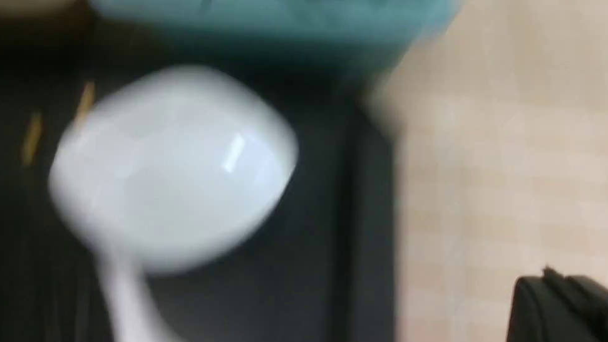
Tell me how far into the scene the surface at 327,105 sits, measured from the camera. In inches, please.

15.4 inches

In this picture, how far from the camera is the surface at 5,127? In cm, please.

38.2 centimetres

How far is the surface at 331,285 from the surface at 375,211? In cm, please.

5.5 centimetres

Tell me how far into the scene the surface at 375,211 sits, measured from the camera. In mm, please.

350 millimetres

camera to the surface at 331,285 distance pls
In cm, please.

32.7 centimetres

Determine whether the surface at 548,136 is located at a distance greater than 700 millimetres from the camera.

no

